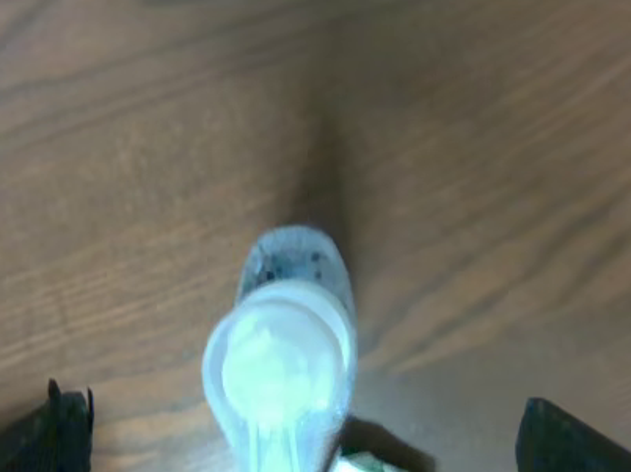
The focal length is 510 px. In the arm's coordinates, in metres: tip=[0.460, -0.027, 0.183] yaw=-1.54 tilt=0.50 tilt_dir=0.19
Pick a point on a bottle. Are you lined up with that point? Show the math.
Bottle: pixel (281, 345)
Spot straight below the gripper: (312, 403)
Gap right in the picture ~ -0.007 m
Gap up in the picture ~ 0.014 m
Picture right, in the arm's axes = (cos(yaw), sin(yaw)) = (cos(-1.54), sin(-1.54)) = (0.031, -1.000)
Picture up, in the arm's axes = (-sin(yaw), cos(yaw)) = (1.000, 0.031)
Move = gap right * picture right + gap up * picture up = -0.007 * (0.031, -1.000) + 0.014 * (1.000, 0.031) = (0.014, 0.007) m
New position = tip + move = (0.460, -0.027) + (0.014, 0.007) = (0.474, -0.020) m
Distance to move = sqrt(0.014**2 + 0.007**2) = 0.016 m
Lined up (within 0.02 m)? 0.016 < 0.02, so yes
